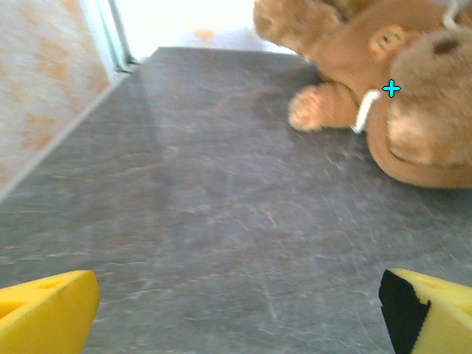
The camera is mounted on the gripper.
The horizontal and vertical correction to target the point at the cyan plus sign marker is 0.119 metres to the right and 0.037 metres up.
